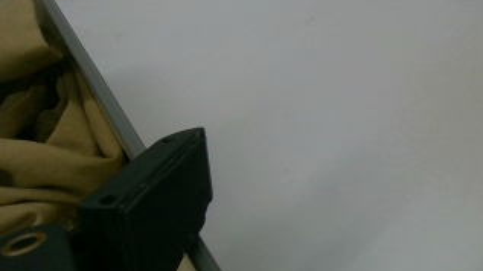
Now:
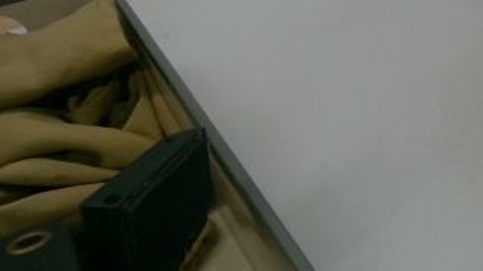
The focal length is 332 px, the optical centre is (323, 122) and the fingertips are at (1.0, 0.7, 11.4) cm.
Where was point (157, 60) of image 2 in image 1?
[80, 62]
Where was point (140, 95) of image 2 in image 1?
[69, 101]
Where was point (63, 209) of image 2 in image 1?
out of view
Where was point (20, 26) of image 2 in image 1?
out of view
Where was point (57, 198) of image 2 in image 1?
out of view
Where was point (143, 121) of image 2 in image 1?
[72, 130]
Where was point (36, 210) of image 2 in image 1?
out of view
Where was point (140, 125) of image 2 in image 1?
[67, 136]
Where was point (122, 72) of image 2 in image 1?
[48, 74]
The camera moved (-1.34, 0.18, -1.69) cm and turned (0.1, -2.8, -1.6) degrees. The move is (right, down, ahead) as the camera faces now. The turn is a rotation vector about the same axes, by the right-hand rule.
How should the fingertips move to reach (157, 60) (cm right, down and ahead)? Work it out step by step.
Same point in image 1: (80, 62)
Lens distortion: small
With the camera's turn undone = (80, 62) rotated by (-0.1, 2.8, 1.6) degrees = (106, 58)
Parallax in x = 106 − 157 = -51 px
Pixels from centre = 106 − 323 = -217 px
Depth = (focal length × move right − pixels from centre × move ahead) ÷ parallax = (332 × (-1.34) − (-217) × (-1.69)) ÷ (-51) = (-444.88 − 366.73) ÷ (-51) = -811.61 ÷ (-51) = 15.9 cm
Right of the camera = (x − centre x) × depth ÷ focal length = (157 − 323) × 15.9 ÷ 332 = -8.0 cm
Down from the camera = (y − centre y) × depth ÷ focal length = (60 − 122) × 15.9 ÷ 332 = -3.0 cm
Offset = (right, down, depth) − fingertips = (-8.0, -3.0, 15.9) − (1.0, 0.7, 11.4) = (-9.0, -3.7, 4.5) cm
Between the fingers? no
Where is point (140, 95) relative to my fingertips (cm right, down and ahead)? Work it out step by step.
Same point in image 1: (69, 101)
Lens distortion: small
With the camera's turn undone = (69, 101) rotated by (-0.1, 2.8, 1.6) degrees = (94, 96)
Parallax in x = 94 − 140 = -46 px
Pixels from centre = 94 − 323 = -229 px
Depth = (focal length × move right − pixels from centre × move ahead) ÷ parallax = (332 × (-1.34) − (-229) × (-1.69)) ÷ (-46) = (-444.88 − 387.01) ÷ (-46) = -831.89 ÷ (-46) = 18.1 cm
Right of the camera = (x − centre x) × depth ÷ focal length = (140 − 323) × 18.1 ÷ 332 = -10.0 cm
Down from the camera = (y − centre y) × depth ÷ focal length = (95 − 122) × 18.1 ÷ 332 = -1.5 cm
Offset = (right, down, depth) − fingertips = (-10.0, -1.5, 18.1) − (1.0, 0.7, 11.4) = (-11.0, -2.2, 6.7) cm
Between the fingers? no
